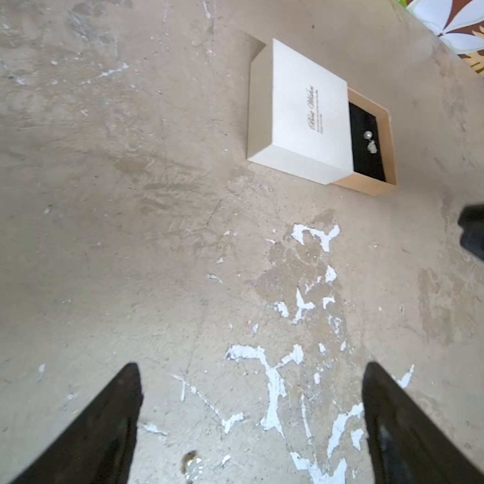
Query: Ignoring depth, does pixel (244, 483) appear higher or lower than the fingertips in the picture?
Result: lower
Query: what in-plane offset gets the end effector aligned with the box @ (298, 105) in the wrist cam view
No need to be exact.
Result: right by 34 millimetres; up by 43 millimetres
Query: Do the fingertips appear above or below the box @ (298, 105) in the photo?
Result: below
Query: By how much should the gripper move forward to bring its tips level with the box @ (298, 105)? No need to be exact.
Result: 200 millimetres
